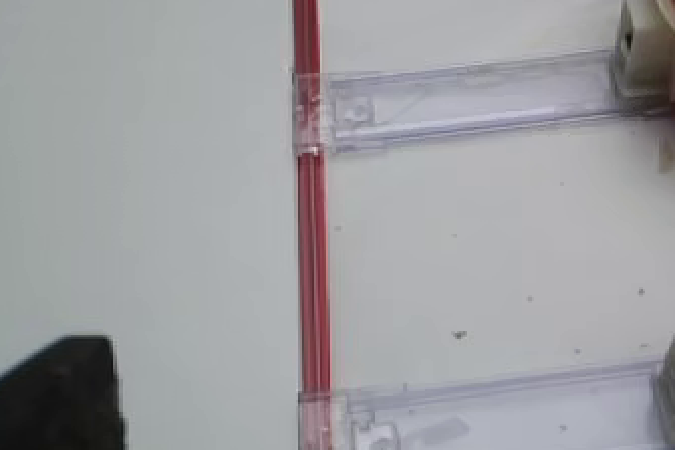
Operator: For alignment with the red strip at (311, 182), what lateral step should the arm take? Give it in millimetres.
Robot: left 57 millimetres
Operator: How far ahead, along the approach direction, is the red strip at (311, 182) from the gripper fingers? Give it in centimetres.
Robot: 25.7 centimetres
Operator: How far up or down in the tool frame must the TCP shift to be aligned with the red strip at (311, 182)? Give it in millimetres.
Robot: down 76 millimetres
